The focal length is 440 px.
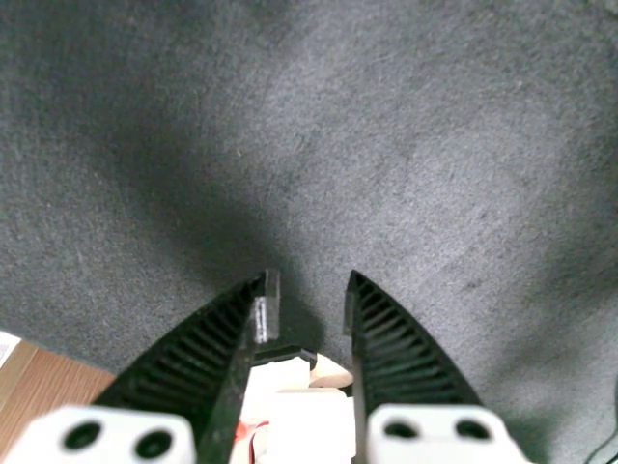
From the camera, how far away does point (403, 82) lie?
0.513 feet

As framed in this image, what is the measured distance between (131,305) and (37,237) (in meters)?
0.06

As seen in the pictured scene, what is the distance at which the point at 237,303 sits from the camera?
0.12 metres

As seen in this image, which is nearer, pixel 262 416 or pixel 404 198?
pixel 404 198

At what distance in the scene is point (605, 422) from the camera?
313 mm

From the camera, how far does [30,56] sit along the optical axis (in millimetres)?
150

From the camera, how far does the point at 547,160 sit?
0.579 ft

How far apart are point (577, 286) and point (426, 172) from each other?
11.1 centimetres

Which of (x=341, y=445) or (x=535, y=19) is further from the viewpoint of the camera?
(x=341, y=445)

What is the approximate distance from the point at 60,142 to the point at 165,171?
4.0 centimetres

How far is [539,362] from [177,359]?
0.807ft

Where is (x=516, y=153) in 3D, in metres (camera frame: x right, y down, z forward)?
(0.085, -0.029, 0.174)

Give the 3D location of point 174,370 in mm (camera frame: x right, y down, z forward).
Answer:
(-26, 30, 91)

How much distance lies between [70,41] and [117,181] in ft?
0.18

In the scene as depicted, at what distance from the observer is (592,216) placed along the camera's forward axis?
194mm

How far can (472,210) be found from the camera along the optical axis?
0.630ft

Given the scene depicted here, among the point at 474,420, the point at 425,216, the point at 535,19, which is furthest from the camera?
the point at 425,216

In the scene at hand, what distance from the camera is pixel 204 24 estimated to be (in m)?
0.14

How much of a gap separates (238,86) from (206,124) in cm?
2.0

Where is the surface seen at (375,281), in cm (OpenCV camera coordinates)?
(3.8, 2.8, 21.9)

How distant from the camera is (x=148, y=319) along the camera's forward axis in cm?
23.7

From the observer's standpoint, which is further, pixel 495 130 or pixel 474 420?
pixel 495 130

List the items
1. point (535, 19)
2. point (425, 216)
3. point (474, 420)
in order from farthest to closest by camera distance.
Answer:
point (425, 216), point (535, 19), point (474, 420)
